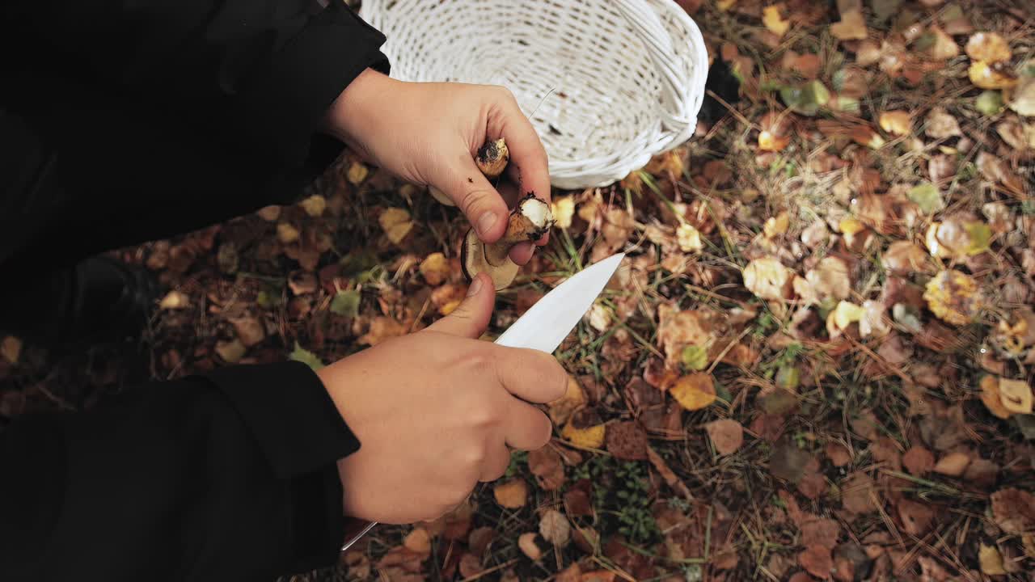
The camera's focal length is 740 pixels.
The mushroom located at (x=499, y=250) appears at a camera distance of 424 millimetres.
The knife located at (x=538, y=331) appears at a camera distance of 395 millimetres.
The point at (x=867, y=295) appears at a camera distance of 576 millimetres.
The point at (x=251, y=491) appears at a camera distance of 296 millimetres.
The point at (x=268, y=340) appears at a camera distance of 599 millimetres.
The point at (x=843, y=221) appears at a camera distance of 594 millimetres.
